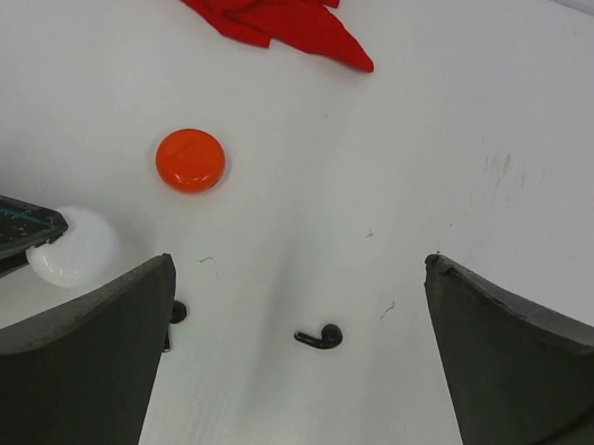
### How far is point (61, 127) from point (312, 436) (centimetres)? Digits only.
27.8

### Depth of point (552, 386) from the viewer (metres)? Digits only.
0.075

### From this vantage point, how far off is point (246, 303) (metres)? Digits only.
0.304

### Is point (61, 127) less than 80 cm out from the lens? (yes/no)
yes

